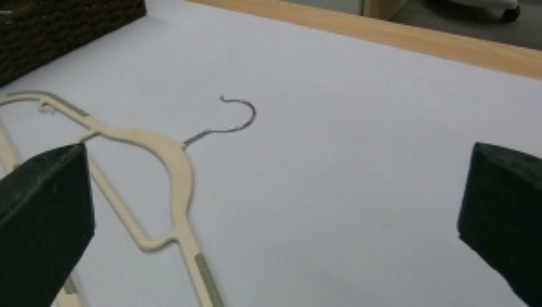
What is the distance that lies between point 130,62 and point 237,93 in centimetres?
15.2

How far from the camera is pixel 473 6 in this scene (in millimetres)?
1806

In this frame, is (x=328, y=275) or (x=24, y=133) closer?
(x=328, y=275)

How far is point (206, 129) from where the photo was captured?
345 millimetres

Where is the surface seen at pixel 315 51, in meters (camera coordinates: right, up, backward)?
(0.048, 0.112, -0.433)

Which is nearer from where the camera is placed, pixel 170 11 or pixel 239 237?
pixel 239 237

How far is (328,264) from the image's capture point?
24.6 centimetres

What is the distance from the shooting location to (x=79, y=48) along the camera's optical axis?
1.567ft

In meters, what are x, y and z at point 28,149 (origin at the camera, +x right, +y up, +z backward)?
(-0.220, 0.003, -0.341)

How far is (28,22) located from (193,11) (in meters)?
0.213

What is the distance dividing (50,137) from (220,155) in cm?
16.8

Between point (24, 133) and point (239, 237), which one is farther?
point (24, 133)

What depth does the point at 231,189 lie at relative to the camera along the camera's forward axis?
294 millimetres

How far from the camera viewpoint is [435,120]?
33.6 centimetres

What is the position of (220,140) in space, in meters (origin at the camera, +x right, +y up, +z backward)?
(-0.043, 0.011, -0.334)

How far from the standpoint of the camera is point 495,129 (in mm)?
323

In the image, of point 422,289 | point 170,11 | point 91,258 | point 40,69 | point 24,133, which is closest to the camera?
point 422,289

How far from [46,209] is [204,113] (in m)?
0.298

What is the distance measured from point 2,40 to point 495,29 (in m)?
1.770

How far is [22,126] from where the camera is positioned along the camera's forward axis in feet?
1.204

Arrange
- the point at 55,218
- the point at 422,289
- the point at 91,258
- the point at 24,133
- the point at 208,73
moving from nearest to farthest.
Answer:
the point at 55,218 → the point at 422,289 → the point at 91,258 → the point at 24,133 → the point at 208,73

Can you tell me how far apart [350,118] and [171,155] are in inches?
6.06

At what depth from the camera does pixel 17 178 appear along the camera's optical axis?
0.070 meters
